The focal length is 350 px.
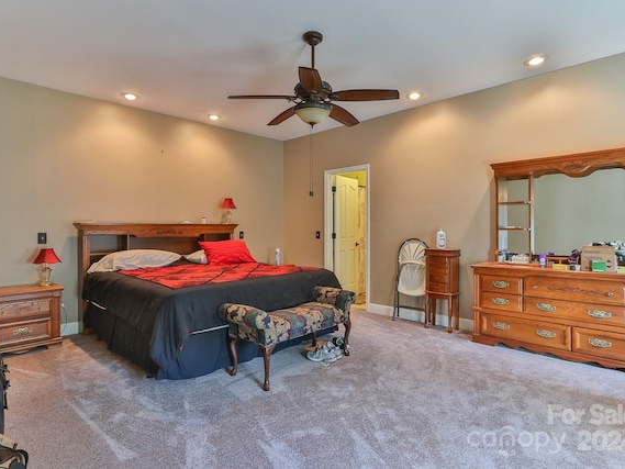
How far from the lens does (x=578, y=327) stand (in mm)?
3048

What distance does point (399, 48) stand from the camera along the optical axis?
3061 mm

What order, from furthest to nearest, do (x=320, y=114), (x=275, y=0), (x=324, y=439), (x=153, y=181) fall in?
(x=153, y=181), (x=320, y=114), (x=275, y=0), (x=324, y=439)

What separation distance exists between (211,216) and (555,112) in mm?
4420

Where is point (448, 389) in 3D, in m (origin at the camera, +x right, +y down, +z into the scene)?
(0.99, 1.13, 2.56)

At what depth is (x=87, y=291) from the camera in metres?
3.81

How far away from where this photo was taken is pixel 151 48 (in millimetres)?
3001

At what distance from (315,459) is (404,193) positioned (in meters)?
3.57

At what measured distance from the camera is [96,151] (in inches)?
164

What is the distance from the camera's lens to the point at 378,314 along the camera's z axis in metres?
4.87

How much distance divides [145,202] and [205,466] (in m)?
3.65

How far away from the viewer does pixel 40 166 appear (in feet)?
12.4

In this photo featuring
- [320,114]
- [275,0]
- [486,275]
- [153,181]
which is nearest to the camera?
[275,0]

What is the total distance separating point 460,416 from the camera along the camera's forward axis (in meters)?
2.18

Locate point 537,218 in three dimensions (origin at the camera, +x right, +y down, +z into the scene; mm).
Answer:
(2354, -172, 3687)

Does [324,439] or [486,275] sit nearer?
[324,439]

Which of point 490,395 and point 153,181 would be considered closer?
point 490,395

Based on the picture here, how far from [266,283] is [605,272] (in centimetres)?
288

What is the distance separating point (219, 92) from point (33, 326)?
3.05 metres

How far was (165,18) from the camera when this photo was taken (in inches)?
101

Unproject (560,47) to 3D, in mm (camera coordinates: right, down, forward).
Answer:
(2147, -1616, 3053)

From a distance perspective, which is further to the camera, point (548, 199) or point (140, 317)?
point (548, 199)

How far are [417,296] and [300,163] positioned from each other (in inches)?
114
